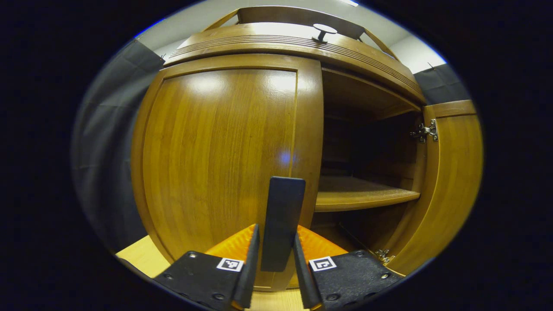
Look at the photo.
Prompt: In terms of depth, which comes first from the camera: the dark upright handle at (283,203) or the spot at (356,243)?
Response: The dark upright handle at (283,203)

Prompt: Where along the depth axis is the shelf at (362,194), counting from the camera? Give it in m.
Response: 0.23 m

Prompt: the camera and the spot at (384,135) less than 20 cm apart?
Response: No

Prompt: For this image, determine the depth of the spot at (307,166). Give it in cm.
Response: 20 cm

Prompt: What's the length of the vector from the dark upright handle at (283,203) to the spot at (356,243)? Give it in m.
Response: 0.52 m

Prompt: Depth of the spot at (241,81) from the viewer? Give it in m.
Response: 0.20 m

